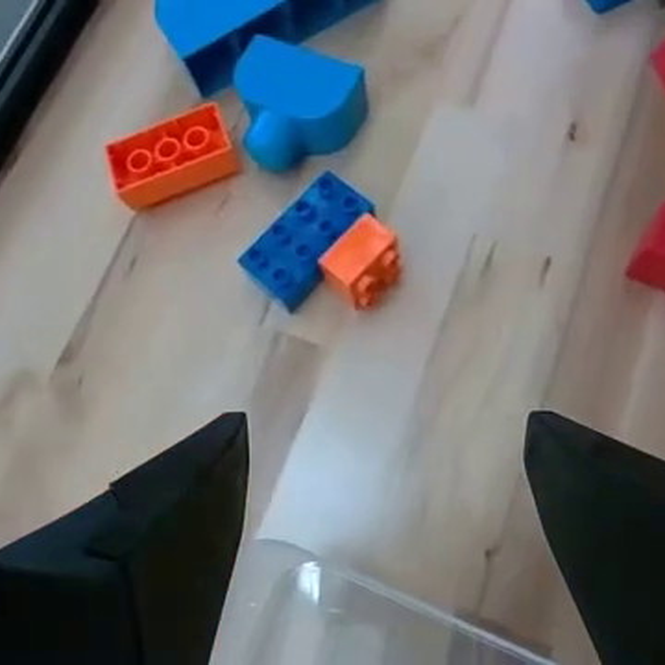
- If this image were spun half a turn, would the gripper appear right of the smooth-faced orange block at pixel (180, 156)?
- no
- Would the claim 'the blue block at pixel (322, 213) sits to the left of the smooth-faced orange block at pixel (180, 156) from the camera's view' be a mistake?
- yes
